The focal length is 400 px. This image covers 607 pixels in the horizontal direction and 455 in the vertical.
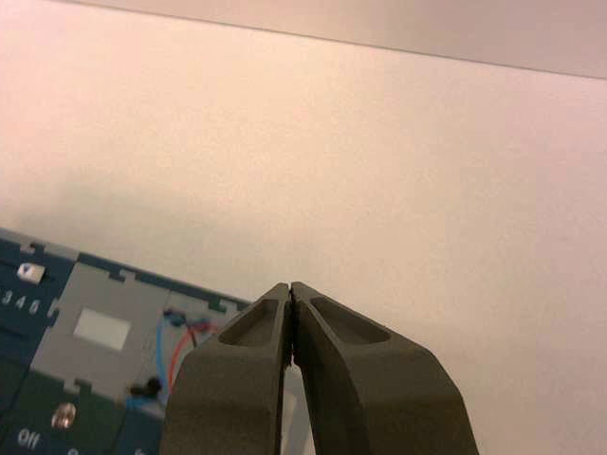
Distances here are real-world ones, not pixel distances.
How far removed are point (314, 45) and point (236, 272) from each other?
328 mm

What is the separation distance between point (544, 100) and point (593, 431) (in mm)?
356

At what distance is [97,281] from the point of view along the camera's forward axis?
1.140 ft

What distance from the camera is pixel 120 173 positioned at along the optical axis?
19.07 inches

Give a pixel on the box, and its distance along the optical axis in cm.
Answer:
[72,351], 32.7 cm

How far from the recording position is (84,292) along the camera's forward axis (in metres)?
0.344

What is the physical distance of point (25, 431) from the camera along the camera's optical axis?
306 millimetres

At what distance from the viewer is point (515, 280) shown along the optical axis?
42.6 cm

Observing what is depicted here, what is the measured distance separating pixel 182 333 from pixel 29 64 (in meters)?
0.501

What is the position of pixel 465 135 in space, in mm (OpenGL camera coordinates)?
(187, 108, -487)

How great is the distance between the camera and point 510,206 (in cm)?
45.4

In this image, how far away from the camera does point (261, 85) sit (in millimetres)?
524

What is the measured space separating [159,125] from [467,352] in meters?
0.440

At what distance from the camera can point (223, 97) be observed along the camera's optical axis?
0.520 meters

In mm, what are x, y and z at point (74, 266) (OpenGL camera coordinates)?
(-211, -36, -352)

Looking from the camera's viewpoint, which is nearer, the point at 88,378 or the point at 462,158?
the point at 88,378

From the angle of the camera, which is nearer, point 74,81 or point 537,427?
point 537,427
